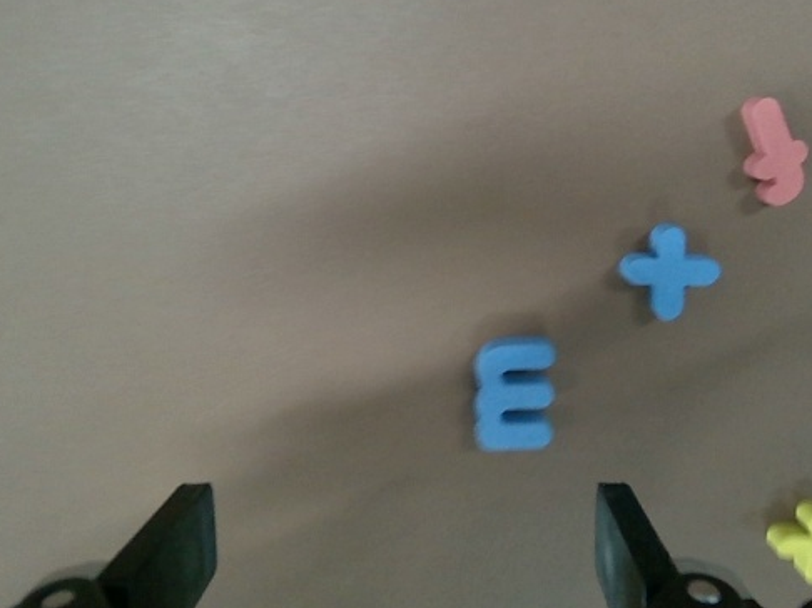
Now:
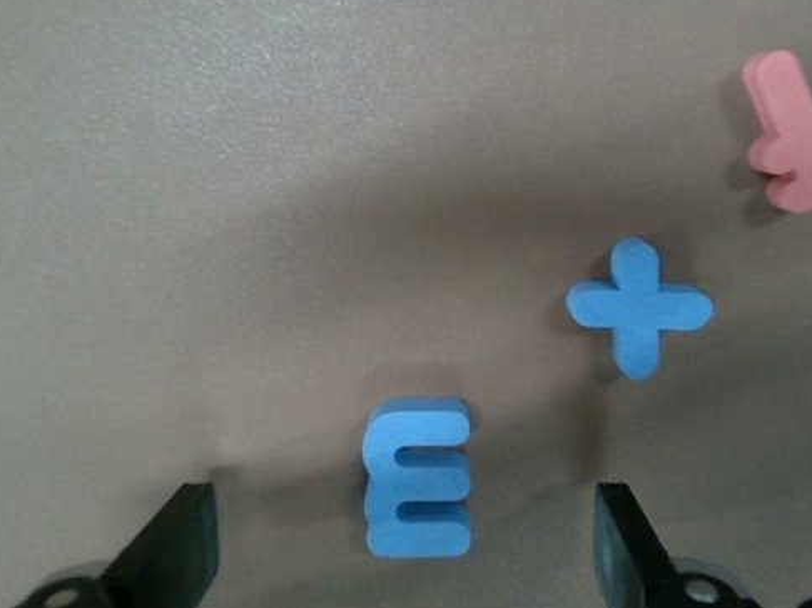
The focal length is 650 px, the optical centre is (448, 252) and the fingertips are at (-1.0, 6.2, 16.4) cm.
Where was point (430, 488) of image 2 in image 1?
[524, 399]
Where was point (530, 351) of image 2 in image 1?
[592, 301]
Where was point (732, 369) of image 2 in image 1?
[731, 313]
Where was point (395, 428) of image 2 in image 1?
[501, 357]
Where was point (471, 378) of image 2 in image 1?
[552, 321]
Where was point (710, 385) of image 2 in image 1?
[716, 324]
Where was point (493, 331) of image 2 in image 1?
[565, 287]
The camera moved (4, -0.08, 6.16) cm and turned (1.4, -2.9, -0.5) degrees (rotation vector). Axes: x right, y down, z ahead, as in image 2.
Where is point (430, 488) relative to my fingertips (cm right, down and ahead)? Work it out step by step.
Same point in image 1: (524, 399)
Lens distortion: small
Corrected for the turn = (524, 399) rotated by (-1.4, 2.9, 0.5) degrees = (557, 418)
Parallax in x = 557 - 430 = 127 px
Pixels from centre = 557 - 448 = 109 px
Depth = (focal length · move right - pixels from centre · move ahead) / parallax = (650 · 4 - 109 · 6.16) / 127 = (2600 - 671.44) / 127 = 1928.56 / 127 = 15.2 cm
Right of the camera = (x - centre x) · depth / focal length = (430 - 448) · 15.2 / 650 = -0.4 cm
Down from the camera = (y - centre y) · depth / focal length = (488 - 252) · 15.2 / 650 = 5.5 cm
Offset = (right, down, depth) - fingertips = (-0.4, 5.5, 15.2) - (-1.0, 6.2, 16.4) = (0.6, -0.7, -1.2) cm
Would the fingertips close on that exact spot? yes
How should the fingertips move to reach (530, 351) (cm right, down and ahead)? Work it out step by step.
Same point in image 1: (592, 301)
Lens distortion: small
Corrected for the turn = (592, 301) rotated by (-1.4, 2.9, 0.5) degrees = (627, 319)
Parallax in x = 627 - 530 = 97 px
Pixels from centre = 627 - 448 = 179 px
Depth = (focal length · move right - pixels from centre · move ahead) / parallax = (650 · 4 - 179 · 6.16) / 97 = (2600 - 1102.64) / 97 = 1497.36 / 97 = 15.4 cm
Right of the camera = (x - centre x) · depth / focal length = (530 - 448) · 15.4 / 650 = 1.9 cm
Down from the camera = (y - centre y) · depth / focal length = (351 - 252) · 15.4 / 650 = 2.3 cm
Offset = (right, down, depth) - fingertips = (1.9, 2.3, 15.4) - (-1.0, 6.2, 16.4) = (2.9, -3.9, -1.0) cm
Would the fingertips close on that exact spot? no
